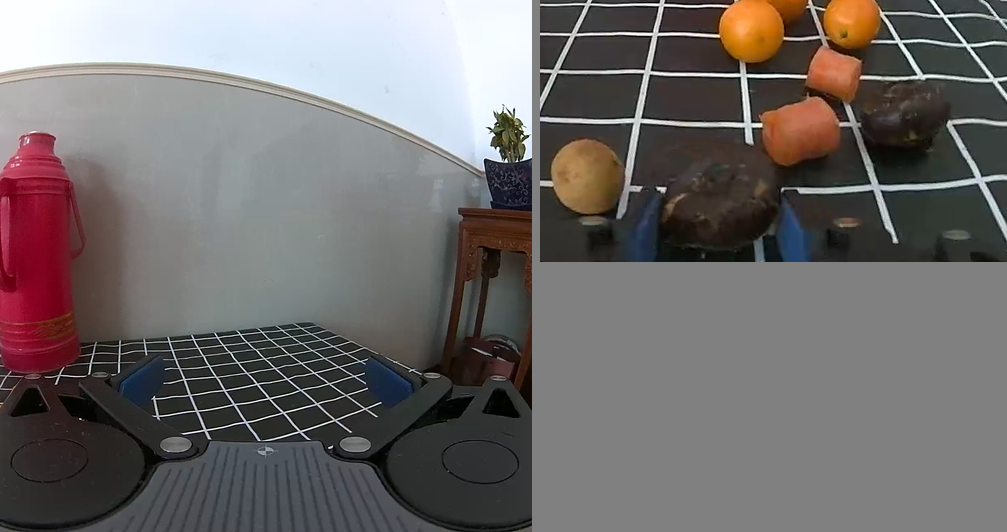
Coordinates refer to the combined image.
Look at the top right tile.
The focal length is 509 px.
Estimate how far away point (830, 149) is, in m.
0.185
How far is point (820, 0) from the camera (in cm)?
32.3
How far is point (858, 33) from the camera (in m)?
0.257
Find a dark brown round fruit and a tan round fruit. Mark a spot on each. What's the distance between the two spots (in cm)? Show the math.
Dark brown round fruit: pixel (719, 201), depth ≈ 13.5 cm
Tan round fruit: pixel (587, 176), depth ≈ 15.4 cm
Offset across the image ≈ 4.2 cm
Depth offset = 15.4 − 13.5 = 1.9 cm
Distance = √(offset across the image² + depth offset²) = √(4.2² + 1.9²) = 4.6 cm
